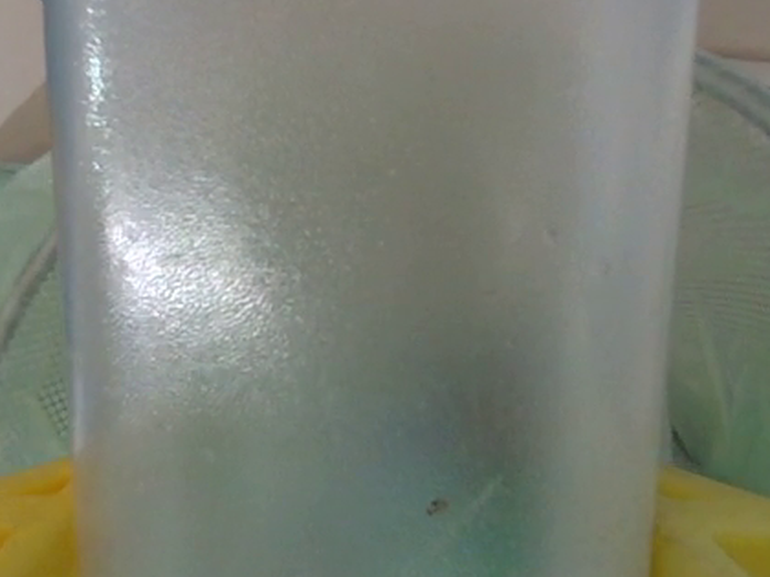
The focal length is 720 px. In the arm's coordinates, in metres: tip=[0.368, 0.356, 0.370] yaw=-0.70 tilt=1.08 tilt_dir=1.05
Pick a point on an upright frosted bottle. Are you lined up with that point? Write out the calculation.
Upright frosted bottle: pixel (374, 158)
Going straight down, the gripper lands at: (362, 488)
Gap right in the picture ≈ 0.018 m
Gap up in the picture ≈ 0.011 m
Picture right, in the arm's axes = (cos(yaw), sin(yaw)) = (cos(-0.70), sin(-0.70)) = (0.765, -0.644)
Picture up, in the arm's axes = (-sin(yaw), cos(yaw)) = (0.644, 0.765)
Move = gap right * picture right + gap up * picture up = 0.018 * (0.765, -0.644) + 0.011 * (0.644, 0.765) = (0.021, -0.003) m
Goal = tip + move = (0.368, 0.356) + (0.021, -0.003) = (0.389, 0.353) m
Length of the move = sqrt(0.021^2 + (-0.003)^2) = 0.021 m
Lined up (within 0.02 m)? 0.021 >= 0.02, so no
